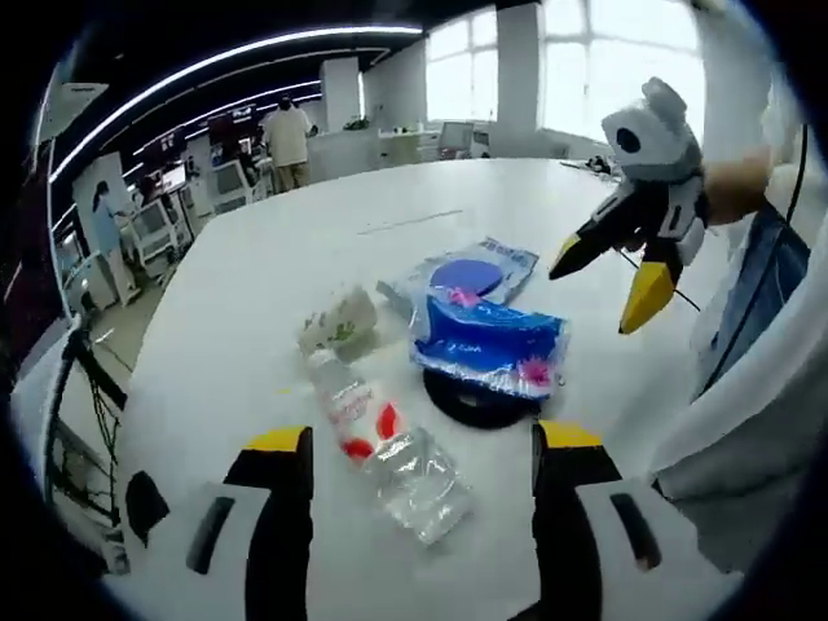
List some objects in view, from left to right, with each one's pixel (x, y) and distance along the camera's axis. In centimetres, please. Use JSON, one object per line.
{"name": "white paper cup", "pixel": [353, 315], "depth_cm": 25.5}
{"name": "clear plastic bottle", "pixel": [413, 478], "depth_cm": 14.4}
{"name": "clear blue plastic package", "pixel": [458, 334], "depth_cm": 24.6}
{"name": "black round disc", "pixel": [468, 404], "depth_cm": 22.9}
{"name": "clear blue plastic package", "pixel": [493, 271], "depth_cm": 36.8}

